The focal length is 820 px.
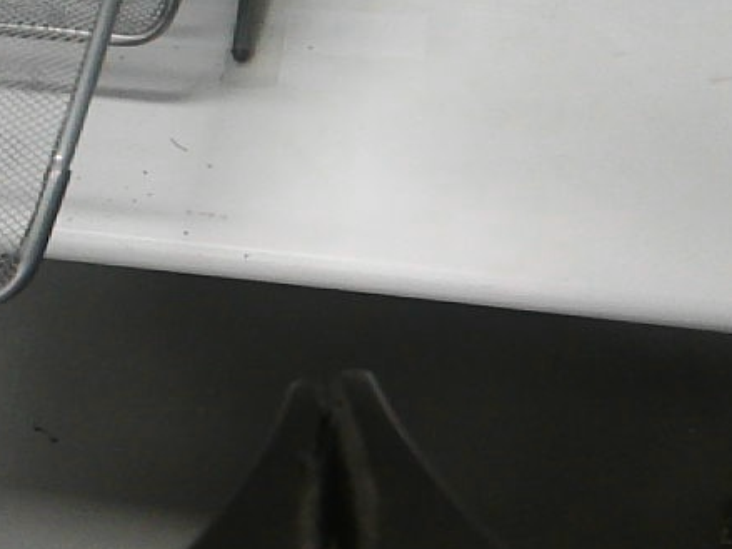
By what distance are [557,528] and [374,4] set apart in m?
0.789

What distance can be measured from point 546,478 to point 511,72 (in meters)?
0.748

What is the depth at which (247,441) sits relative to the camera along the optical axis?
43.93 inches

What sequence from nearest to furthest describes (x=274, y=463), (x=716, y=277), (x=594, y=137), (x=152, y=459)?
(x=274, y=463)
(x=716, y=277)
(x=594, y=137)
(x=152, y=459)

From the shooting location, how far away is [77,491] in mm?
1106

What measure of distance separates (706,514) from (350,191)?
82.6 cm

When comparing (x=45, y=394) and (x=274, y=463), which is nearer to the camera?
(x=274, y=463)

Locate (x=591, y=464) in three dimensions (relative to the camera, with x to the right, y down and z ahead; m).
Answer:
(0.279, 0.235, 1.063)

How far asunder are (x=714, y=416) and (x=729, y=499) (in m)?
0.098

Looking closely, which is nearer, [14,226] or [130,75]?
[14,226]

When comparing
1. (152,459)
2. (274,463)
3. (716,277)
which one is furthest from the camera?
(152,459)

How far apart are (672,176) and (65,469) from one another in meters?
0.958

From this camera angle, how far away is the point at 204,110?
41.5cm

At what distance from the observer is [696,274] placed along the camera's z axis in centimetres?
37.9

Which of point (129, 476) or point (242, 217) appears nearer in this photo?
point (242, 217)

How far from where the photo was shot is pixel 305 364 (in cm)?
113.1

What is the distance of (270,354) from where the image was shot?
3.685 ft

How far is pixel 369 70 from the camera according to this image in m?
0.423

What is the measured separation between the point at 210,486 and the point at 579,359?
512mm

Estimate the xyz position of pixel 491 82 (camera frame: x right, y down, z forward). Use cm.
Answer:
(6.4, -9.8, 41.9)

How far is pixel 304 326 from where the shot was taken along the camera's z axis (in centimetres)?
104.8

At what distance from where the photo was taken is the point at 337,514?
0.291 ft

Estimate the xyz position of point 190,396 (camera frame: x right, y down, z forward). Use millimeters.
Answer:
(-242, 168, 1139)
